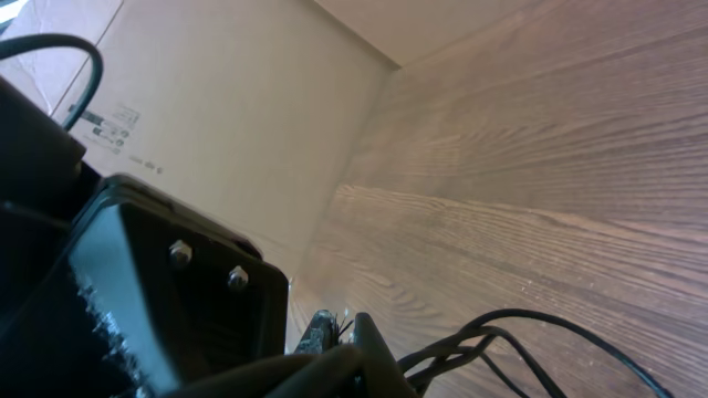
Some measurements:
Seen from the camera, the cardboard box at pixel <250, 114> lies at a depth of 37.8 inches.
